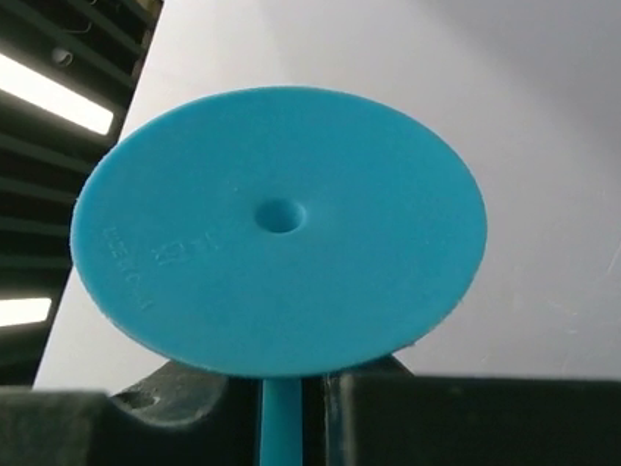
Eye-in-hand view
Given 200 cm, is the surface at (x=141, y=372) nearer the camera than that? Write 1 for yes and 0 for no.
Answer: 1
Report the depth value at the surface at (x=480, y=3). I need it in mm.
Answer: The surface at (x=480, y=3) sits about 661 mm away.
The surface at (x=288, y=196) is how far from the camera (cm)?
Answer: Estimated at 10.8 cm.
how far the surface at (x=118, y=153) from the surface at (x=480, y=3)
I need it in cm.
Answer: They're about 64.6 cm apart.
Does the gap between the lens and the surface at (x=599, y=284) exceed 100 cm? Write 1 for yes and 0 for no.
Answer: 0
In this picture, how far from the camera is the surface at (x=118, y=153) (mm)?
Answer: The surface at (x=118, y=153) sits about 114 mm away.
